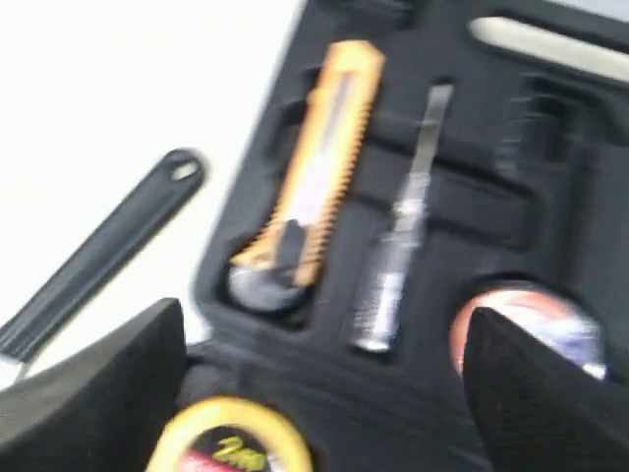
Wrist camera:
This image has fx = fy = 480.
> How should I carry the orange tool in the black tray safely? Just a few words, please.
With its blade fully retracted
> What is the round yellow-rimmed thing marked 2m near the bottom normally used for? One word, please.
Measuring
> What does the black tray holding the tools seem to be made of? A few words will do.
Molded black plastic
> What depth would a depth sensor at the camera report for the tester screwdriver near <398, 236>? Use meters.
~0.220 m
